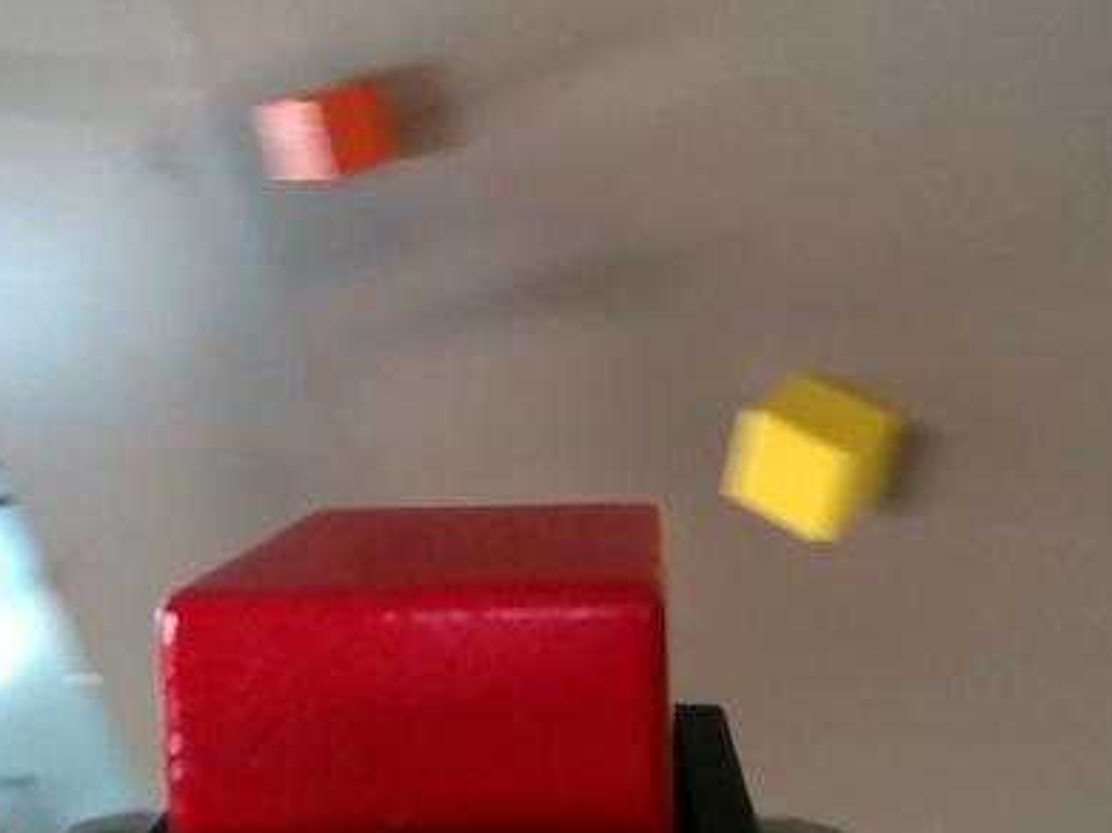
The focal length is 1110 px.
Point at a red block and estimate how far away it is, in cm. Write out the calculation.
Location: (423, 768)
Endpoints: (170, 783), (669, 770)
Apparent size = √((669 − 170)² + (783 − 770)²) = 499 px
Physical size ≈ 5.1 cm
Distance from the camera = focal length × physical size / apparent size = 1110 × 5.1 / 499 = 11.3 cm
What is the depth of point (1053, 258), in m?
0.43
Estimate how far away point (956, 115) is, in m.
0.43
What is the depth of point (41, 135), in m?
0.96
